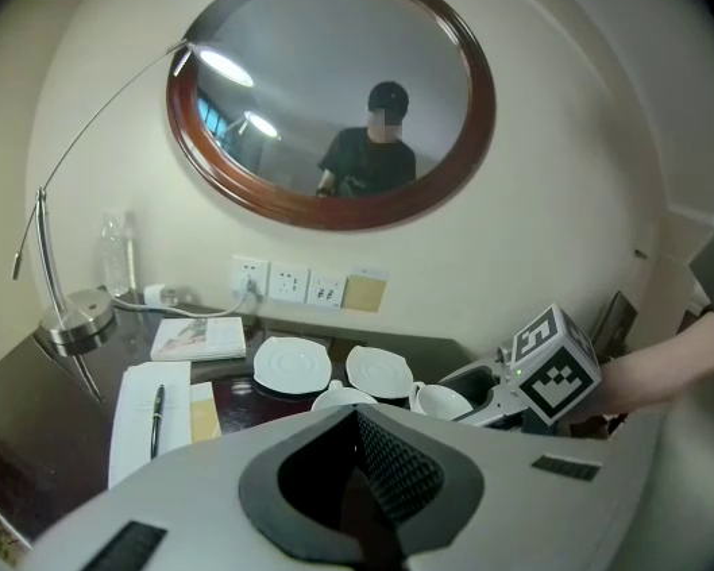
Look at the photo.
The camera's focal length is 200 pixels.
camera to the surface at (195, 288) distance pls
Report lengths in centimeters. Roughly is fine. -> About 43 cm
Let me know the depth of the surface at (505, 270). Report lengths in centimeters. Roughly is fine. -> About 59 cm
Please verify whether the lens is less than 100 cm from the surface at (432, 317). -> Yes
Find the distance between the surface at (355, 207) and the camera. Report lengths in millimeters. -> About 431 mm
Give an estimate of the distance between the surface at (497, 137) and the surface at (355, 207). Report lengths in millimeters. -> About 466 mm
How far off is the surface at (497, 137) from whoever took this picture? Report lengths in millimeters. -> About 440 mm
